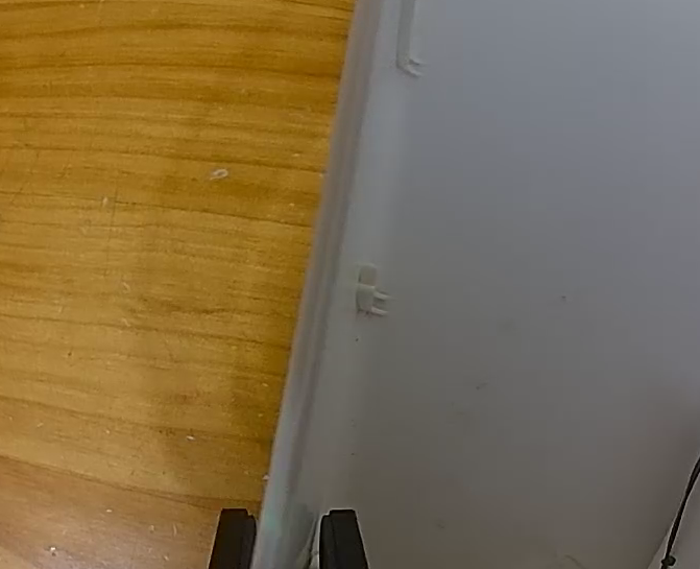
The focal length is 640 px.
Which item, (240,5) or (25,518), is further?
(240,5)

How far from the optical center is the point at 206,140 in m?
0.25

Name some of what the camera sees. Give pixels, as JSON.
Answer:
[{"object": "white bin", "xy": [541, 108]}]

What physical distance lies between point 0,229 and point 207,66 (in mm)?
111

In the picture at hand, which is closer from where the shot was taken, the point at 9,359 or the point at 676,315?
the point at 676,315

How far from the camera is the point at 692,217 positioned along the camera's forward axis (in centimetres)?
15.9

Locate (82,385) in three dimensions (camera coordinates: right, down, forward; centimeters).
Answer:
(-10.5, 3.9, 23.7)

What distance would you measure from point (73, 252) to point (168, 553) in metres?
0.13

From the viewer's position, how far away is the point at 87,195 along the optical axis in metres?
0.25

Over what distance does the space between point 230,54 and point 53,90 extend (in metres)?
0.08

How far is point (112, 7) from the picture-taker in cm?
26.0

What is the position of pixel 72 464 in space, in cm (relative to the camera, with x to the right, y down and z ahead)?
(-10.9, 7.0, 23.2)

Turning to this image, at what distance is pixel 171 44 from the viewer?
10.15 inches

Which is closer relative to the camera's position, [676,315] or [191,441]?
[676,315]

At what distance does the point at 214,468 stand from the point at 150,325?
61 millimetres

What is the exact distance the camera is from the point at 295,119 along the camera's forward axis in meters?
0.26

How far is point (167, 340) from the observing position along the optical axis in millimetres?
241

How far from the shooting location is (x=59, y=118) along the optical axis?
0.25 metres
